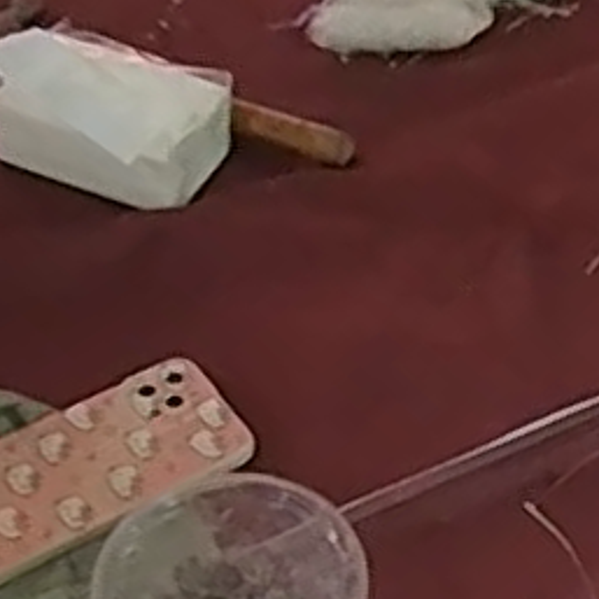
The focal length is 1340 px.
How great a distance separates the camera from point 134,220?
32.89 inches

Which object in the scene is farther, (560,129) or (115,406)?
(560,129)

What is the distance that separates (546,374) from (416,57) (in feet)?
1.053

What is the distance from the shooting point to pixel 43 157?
2.735 feet

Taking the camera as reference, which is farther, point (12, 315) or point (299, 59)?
point (299, 59)

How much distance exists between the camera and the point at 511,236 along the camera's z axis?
2.644 ft

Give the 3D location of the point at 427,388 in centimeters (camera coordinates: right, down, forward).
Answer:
(7.1, 4.9, 74.0)

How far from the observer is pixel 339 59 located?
95.8 centimetres

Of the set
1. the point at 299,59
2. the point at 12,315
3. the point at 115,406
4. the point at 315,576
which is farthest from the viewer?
the point at 299,59

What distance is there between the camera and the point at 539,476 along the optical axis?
0.686 meters

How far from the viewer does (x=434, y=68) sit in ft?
3.132

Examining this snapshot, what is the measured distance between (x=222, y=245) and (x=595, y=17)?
0.412 m

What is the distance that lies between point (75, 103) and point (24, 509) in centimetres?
26.4

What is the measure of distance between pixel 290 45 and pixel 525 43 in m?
0.177

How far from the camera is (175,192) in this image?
849mm

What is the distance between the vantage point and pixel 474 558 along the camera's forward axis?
0.650 meters

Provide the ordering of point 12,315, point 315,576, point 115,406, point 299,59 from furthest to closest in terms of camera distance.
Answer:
point 299,59 > point 12,315 > point 115,406 > point 315,576

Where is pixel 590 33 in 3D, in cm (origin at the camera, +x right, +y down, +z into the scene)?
(23.0, -21.0, 105.4)

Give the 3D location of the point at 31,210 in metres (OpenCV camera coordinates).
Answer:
(-0.164, -0.054, 0.849)

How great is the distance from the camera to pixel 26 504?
0.677m

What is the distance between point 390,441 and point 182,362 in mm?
120

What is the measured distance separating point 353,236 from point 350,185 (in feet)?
0.131
